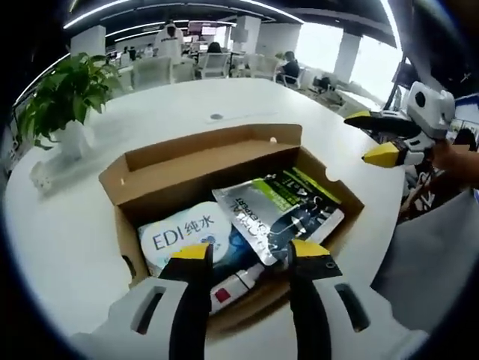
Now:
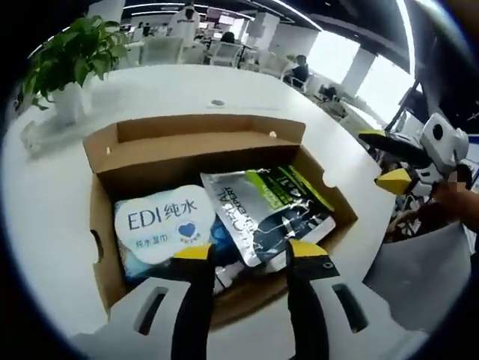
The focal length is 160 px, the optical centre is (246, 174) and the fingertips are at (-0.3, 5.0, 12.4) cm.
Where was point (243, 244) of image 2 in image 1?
[259, 246]
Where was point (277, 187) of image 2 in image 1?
[284, 190]
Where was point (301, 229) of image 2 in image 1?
[311, 226]
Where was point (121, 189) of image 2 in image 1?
[142, 215]
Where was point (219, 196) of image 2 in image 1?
[232, 208]
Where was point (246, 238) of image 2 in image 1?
[261, 241]
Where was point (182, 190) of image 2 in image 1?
[198, 207]
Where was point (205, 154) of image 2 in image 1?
[213, 171]
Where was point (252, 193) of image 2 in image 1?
[261, 200]
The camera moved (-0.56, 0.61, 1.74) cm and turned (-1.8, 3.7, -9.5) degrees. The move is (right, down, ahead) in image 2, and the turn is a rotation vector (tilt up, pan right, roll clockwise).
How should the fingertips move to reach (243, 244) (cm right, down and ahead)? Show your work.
Match in image 1: (259, 246)
Lens distortion: small
With the camera's turn undone = (259, 246) rotated by (1.8, -3.7, 9.5) degrees = (237, 240)
Disparity in x = 237 − 243 = -6 px, too small to triangulate
Depth ≈ 13.6 cm
Right of the camera ≈ -0.2 cm
Down from the camera ≈ 6.4 cm
Offset = (right, down, depth) − fingertips = (-0.2, 6.4, 13.6) − (-0.3, 5.0, 12.4) = (0.1, 1.4, 1.2) cm
Between the fingers? maybe
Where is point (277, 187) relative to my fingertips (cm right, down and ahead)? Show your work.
Match in image 1: (284, 190)
Lens distortion: small
With the camera's turn undone = (284, 190) rotated by (1.8, -3.7, 9.5) degrees = (270, 190)
Disparity in x = 270 − 277 = -7 px, too small to triangulate
Depth ≈ 21.1 cm
Right of the camera = (x − centre x) × depth ÷ focal length = (277 − 246) × 21.1 ÷ 160 = 4.1 cm
Down from the camera = (y − centre y) × depth ÷ focal length = (187 − 174) × 21.1 ÷ 160 = 1.7 cm
Offset = (right, down, depth) − fingertips = (4.1, 1.7, 21.1) − (-0.3, 5.0, 12.4) = (4.4, -3.3, 8.7) cm
Between the fingers? no
